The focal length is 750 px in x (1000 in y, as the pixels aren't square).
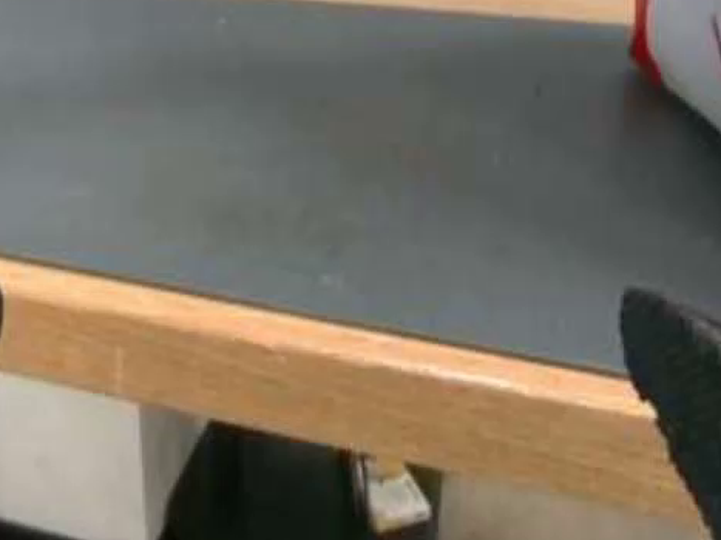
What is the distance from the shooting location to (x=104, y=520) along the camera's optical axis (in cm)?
118.6

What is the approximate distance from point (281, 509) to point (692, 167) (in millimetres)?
1013

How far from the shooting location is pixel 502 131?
0.390 m

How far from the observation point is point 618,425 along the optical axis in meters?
0.226

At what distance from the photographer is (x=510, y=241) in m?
0.296

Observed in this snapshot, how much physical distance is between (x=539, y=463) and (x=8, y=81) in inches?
13.47

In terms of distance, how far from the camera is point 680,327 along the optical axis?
119 millimetres

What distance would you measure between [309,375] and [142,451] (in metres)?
0.962

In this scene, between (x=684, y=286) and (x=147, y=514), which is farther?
(x=147, y=514)

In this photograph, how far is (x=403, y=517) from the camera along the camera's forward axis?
1.252 m

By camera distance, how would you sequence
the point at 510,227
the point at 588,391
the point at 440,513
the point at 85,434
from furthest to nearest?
the point at 440,513, the point at 85,434, the point at 510,227, the point at 588,391

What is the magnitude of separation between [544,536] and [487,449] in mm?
1239

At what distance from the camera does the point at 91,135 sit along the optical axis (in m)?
0.359

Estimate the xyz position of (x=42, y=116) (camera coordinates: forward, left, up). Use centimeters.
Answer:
(37.5, 16.6, 6.1)

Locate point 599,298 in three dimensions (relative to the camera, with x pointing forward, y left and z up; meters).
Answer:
(0.268, -0.081, -0.008)

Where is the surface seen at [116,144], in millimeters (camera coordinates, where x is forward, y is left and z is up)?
(350, 117, 45)

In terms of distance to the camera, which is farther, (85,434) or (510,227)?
(85,434)

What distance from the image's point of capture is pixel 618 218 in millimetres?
319

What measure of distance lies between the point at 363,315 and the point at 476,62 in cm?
27.5

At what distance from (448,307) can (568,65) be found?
27.7 centimetres

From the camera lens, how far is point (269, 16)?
1.853ft

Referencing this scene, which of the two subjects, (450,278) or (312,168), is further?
(312,168)

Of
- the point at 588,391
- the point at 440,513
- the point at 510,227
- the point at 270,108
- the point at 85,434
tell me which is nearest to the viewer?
the point at 588,391
